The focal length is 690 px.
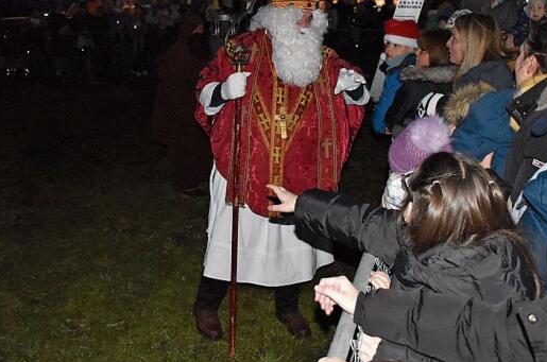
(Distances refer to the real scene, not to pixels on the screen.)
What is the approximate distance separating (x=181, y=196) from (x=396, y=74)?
3159 millimetres

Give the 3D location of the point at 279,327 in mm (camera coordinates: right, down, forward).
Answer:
(43, 970, 4624)

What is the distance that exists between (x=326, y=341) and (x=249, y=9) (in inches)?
86.7

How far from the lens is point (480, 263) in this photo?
2.20 meters

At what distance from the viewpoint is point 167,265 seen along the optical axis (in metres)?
5.75

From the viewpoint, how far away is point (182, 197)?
25.0 feet

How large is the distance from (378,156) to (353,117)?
5.30m

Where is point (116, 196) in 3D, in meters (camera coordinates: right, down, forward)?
(-1.74, 0.17, 7.72)

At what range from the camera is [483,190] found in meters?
2.20

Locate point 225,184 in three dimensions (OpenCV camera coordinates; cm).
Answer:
(-29, 2, 418)

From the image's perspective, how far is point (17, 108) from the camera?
1351 centimetres

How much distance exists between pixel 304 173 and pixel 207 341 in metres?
1.25

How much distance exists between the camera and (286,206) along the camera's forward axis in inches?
116

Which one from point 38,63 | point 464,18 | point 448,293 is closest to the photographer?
point 448,293

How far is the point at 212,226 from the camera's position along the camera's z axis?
425 centimetres

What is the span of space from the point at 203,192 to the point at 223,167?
3.59 meters

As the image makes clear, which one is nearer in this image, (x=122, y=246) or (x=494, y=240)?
(x=494, y=240)

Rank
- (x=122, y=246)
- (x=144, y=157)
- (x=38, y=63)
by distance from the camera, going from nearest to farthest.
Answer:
(x=122, y=246) < (x=144, y=157) < (x=38, y=63)

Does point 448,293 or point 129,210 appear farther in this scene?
point 129,210

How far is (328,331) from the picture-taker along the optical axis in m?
4.54

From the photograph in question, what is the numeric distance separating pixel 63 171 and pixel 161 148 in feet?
5.14

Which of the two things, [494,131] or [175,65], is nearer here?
[494,131]

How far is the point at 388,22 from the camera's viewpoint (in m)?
6.38
